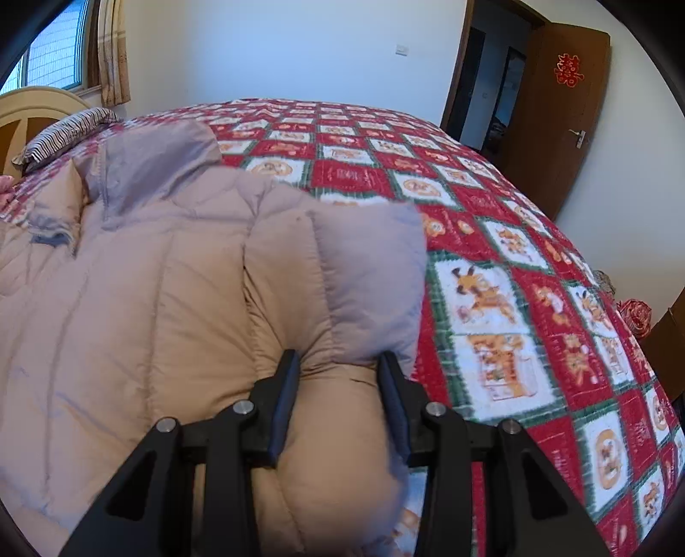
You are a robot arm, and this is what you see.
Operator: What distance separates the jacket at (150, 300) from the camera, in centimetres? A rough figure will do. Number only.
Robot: 11
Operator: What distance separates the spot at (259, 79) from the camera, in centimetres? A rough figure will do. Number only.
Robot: 138
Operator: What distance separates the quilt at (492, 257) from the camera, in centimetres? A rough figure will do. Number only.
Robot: 22
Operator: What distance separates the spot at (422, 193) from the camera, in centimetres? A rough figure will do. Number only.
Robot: 30
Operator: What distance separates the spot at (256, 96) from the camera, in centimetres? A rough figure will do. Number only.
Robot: 147
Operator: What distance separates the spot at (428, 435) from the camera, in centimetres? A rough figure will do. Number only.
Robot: 7
